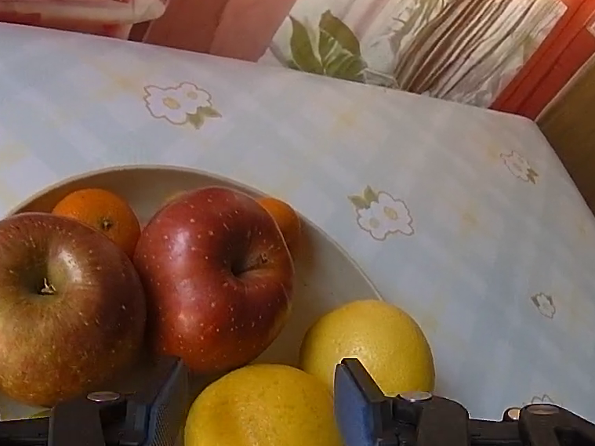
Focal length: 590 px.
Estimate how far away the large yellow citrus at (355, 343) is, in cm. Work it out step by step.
Real span ≈ 5.1 cm
Edges: (304, 336), (431, 354)
Span in pixels = √((431 − 304)² + (354 − 336)²) = 128 px
Depth = focal length × real span / span in pixels = 590 × 5.1 / 128 = 23.5 cm
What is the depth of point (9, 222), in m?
0.17
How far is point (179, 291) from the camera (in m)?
0.19
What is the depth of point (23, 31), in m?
0.32
